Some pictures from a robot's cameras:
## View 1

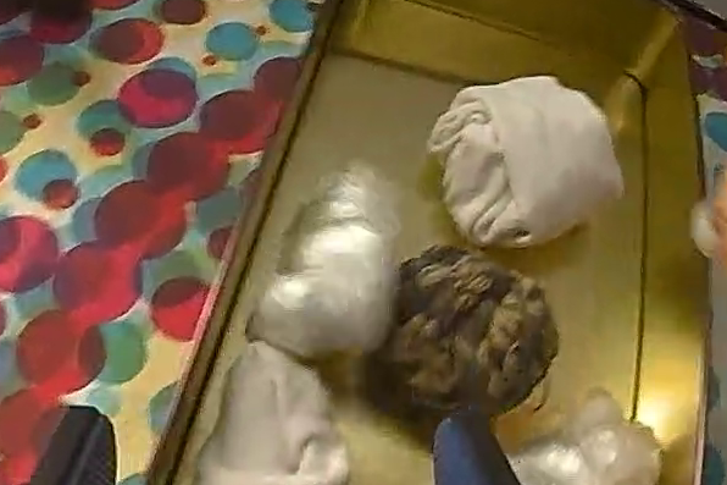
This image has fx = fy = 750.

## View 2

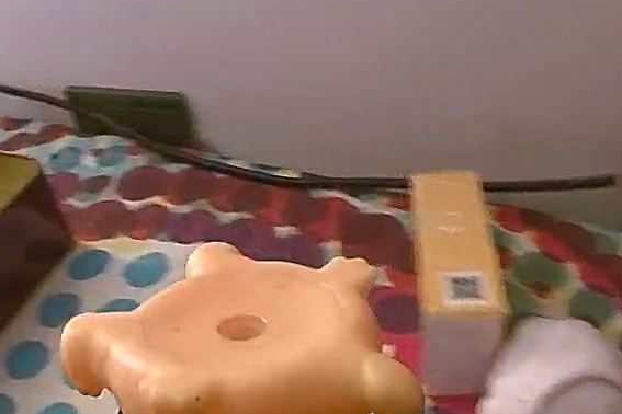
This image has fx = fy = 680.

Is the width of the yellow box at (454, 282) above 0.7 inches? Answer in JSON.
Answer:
{"result": true}
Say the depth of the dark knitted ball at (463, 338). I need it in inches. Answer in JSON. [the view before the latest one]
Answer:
{"result_in": 8.2}
